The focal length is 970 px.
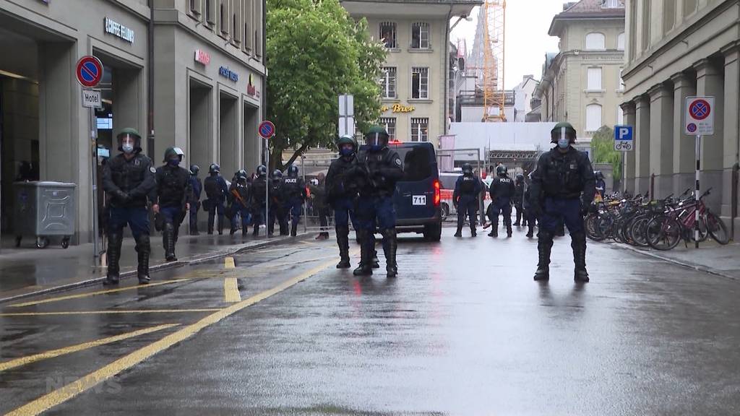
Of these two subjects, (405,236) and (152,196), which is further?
(405,236)

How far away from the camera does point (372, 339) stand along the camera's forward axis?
704 centimetres

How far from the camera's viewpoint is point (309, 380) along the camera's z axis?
560cm

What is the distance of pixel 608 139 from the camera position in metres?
70.1

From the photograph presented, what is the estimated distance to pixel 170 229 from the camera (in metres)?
15.7

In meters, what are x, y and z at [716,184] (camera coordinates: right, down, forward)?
(9.20, -0.62, 25.64)

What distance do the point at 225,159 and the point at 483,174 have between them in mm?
19624

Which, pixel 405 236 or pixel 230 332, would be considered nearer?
pixel 230 332

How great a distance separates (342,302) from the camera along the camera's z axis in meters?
9.29

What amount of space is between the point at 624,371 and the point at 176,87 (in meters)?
20.7

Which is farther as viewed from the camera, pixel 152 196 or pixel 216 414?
pixel 152 196

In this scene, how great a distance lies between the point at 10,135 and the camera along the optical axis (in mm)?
25859

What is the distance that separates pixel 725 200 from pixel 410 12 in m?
42.4

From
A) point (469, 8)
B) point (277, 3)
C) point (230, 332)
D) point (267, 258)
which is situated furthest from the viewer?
point (469, 8)

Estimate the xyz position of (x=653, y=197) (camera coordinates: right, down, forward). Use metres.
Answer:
(10.11, -0.37, 34.44)

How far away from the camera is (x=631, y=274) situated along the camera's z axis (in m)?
13.2

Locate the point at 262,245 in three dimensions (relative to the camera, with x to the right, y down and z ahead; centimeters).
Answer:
(-232, 82, 2088)

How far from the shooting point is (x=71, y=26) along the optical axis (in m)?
19.5

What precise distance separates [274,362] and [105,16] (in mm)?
16903

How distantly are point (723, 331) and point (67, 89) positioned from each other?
1549 cm

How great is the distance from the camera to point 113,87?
24.2 metres

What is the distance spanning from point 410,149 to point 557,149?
339 inches

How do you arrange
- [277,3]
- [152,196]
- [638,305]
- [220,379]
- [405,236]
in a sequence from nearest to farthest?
[220,379], [638,305], [152,196], [405,236], [277,3]
